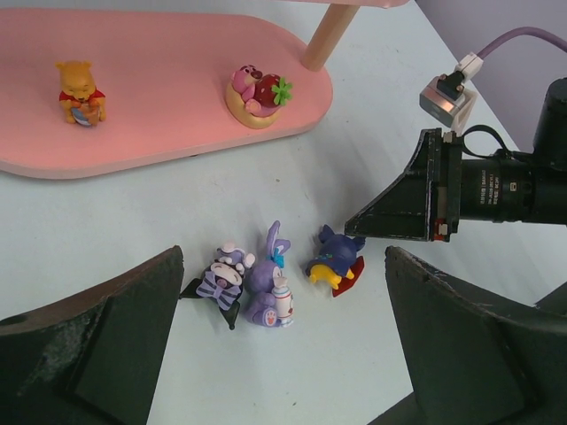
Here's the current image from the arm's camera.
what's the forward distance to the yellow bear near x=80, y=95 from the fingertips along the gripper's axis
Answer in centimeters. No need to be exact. 15
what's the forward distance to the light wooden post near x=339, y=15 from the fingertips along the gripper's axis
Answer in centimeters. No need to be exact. 33
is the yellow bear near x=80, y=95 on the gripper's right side No.
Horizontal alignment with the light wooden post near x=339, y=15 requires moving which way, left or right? right
